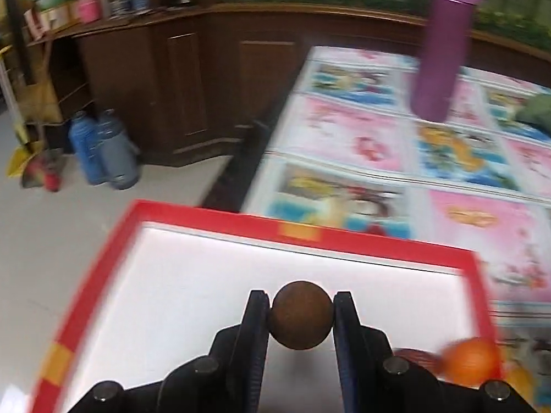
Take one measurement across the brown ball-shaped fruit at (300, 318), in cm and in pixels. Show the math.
Real span ≈ 2.6 cm
Opposite edges: (293, 350), (310, 281)
Apparent span = √((310 - 293)² + (350 - 281)²) = 71 px
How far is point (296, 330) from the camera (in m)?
0.113
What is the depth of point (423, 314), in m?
0.219
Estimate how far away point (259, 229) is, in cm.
24.1
